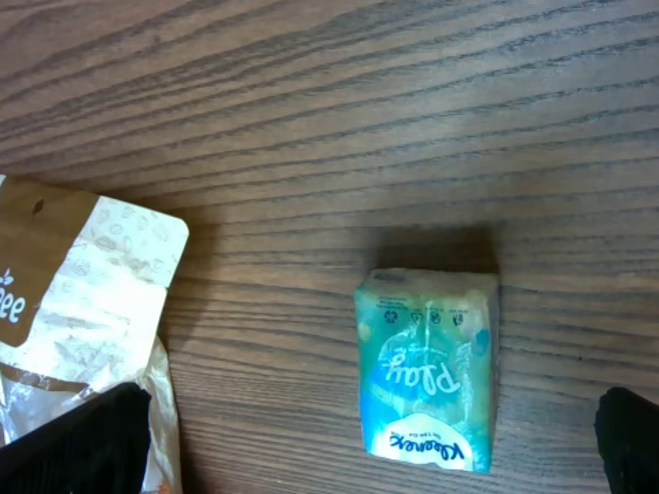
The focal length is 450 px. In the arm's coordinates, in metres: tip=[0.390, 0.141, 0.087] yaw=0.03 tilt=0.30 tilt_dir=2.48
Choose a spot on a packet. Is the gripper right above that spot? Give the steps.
Packet: pixel (426, 310)
Going straight down, the gripper lands at: (423, 315)
Error right in the image ≈ 0.001 m
Error up in the image ≈ 0.001 m
Image right, in the arm's axes = (cos(yaw), sin(yaw)) = (cos(0.03), sin(0.03)) = (1.000, 0.030)
Image up, in the arm's axes = (-sin(yaw), cos(yaw)) = (-0.030, 1.000)
Move = error right × image right + error up × image up = 0.001 × (1.000, 0.030) + 0.001 × (-0.030, 1.000) = (0.001, 0.001) m
Goal = tip + move = (0.390, 0.141) + (0.001, 0.001) = (0.391, 0.142) m
Distance to move = √(0.001² + 0.001²) = 0.001 m
Lined up (within 0.02 m)? 0.001 < 0.02, so yes
